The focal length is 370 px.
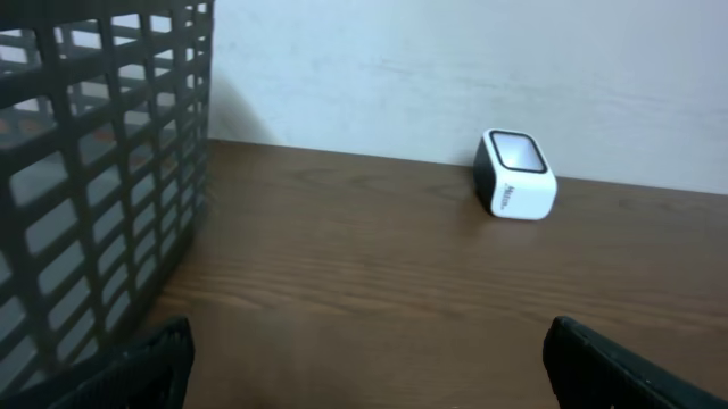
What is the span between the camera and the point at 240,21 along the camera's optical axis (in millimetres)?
527

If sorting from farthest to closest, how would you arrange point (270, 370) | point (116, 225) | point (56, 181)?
point (270, 370), point (116, 225), point (56, 181)

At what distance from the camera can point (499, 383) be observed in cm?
28.8

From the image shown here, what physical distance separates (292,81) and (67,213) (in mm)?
454

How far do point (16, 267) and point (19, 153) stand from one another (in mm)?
45

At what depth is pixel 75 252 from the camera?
0.18 meters

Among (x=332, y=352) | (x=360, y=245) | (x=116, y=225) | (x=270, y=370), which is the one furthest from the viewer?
(x=360, y=245)

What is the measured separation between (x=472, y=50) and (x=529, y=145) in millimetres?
169

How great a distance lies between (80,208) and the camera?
6.79 inches

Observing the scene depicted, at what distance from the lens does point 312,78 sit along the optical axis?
0.57 meters

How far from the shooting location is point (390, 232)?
1.467ft

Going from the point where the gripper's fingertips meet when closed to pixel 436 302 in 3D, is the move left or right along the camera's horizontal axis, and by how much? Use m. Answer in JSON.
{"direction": "right", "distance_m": 0.068}

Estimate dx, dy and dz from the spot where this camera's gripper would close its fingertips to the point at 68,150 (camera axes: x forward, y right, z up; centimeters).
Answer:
(6.2, -12.7, 5.7)

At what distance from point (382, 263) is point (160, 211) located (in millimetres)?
218

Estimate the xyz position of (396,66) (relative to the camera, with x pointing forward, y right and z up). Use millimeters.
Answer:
(568, 46, 215)

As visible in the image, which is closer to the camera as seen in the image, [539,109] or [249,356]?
[249,356]

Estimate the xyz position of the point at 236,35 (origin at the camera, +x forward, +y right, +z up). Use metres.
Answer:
(0.537, -0.191, 0.249)

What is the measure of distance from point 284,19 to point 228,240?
1.102 ft

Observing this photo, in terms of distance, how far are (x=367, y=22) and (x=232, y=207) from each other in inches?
12.91

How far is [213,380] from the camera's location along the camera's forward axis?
0.26 meters

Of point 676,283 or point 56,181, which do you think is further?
point 676,283

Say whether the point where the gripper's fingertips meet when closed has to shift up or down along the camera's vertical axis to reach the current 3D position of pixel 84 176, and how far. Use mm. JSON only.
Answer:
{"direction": "up", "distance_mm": 47}

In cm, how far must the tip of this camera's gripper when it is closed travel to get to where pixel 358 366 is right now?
21.0

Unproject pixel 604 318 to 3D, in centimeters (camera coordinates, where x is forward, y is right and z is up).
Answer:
(36.7, 23.9, -11.4)

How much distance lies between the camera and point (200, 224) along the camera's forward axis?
1.345ft

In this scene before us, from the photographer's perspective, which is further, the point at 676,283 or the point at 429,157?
the point at 429,157

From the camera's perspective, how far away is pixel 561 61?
57.4 cm
